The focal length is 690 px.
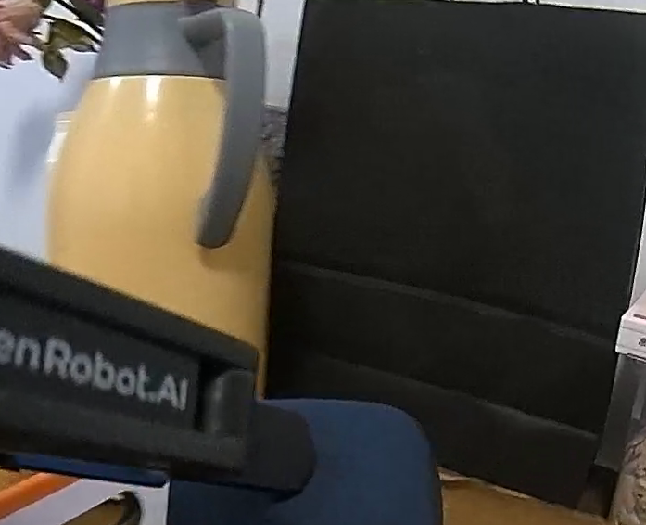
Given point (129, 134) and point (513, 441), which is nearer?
point (129, 134)

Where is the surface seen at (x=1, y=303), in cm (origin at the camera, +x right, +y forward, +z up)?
(-3.1, 6.3, -0.3)

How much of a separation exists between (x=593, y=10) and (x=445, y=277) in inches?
7.89

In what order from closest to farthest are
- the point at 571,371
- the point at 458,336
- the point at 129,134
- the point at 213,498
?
the point at 213,498
the point at 129,134
the point at 571,371
the point at 458,336

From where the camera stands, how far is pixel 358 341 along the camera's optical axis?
1.580ft

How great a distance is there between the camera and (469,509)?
1.015 ft

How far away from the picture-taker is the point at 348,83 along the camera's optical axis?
0.47 meters

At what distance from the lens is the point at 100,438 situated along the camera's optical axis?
0.07 meters

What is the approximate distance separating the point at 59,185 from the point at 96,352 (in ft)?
1.11

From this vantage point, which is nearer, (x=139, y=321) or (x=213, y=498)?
(x=139, y=321)

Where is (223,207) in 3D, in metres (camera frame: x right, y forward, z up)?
(-0.049, 0.345, 0.029)

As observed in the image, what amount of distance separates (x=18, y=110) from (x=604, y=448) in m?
0.74

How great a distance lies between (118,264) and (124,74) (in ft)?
0.36

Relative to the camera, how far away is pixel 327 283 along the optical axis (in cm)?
49.0

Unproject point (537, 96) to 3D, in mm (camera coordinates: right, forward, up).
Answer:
(130, 406, 108)

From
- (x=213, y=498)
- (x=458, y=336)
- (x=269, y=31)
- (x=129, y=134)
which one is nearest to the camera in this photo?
(x=213, y=498)

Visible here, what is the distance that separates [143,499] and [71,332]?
276mm

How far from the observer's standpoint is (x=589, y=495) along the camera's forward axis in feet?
1.40

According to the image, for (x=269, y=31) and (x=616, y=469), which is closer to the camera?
(x=616, y=469)

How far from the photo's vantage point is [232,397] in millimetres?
87

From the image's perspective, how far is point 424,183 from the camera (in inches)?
17.83

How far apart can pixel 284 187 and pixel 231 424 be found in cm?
42.2

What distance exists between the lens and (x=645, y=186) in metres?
0.37
